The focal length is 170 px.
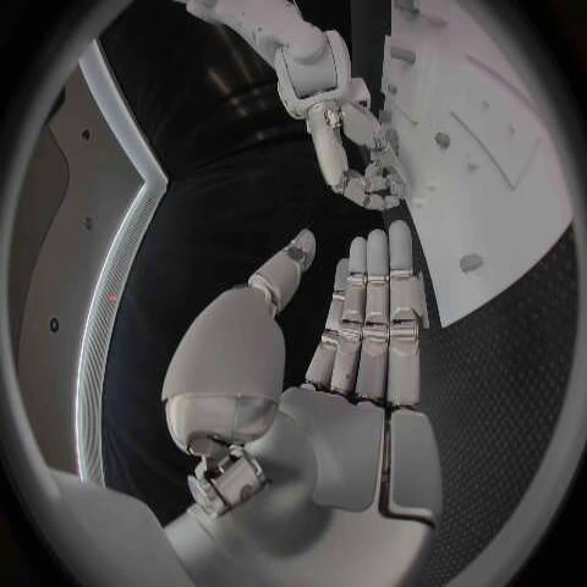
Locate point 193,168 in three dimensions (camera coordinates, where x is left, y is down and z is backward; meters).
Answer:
(0.960, -0.946, -1.215)

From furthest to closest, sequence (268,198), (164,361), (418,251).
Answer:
(268,198) > (164,361) > (418,251)

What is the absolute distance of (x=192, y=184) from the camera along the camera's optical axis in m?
1.194

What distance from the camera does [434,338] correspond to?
21.4 cm

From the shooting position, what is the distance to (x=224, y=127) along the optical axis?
971 mm

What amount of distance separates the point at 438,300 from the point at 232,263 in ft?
2.683

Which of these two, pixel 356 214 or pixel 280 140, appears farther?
pixel 280 140

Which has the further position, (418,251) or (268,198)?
(268,198)

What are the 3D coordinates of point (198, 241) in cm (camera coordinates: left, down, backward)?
(60.1, -26.2, -90.3)

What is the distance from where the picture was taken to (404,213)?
0.292m

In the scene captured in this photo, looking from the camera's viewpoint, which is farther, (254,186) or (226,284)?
(254,186)

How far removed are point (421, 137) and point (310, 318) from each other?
53.8 centimetres

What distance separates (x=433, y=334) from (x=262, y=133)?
1438 millimetres

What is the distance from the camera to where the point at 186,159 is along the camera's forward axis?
111.4 cm

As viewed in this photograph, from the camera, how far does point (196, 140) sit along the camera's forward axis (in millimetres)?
992

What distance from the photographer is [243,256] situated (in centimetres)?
81.0

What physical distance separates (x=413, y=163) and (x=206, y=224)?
109.0 centimetres

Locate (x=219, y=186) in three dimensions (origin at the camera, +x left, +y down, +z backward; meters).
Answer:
(0.584, -0.656, -1.087)

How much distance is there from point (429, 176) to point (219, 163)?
1609 mm

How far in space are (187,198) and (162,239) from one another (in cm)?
34.4

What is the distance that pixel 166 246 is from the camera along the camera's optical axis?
946mm

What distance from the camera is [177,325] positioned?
2.344ft

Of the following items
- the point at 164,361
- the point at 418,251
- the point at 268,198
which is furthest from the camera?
the point at 268,198
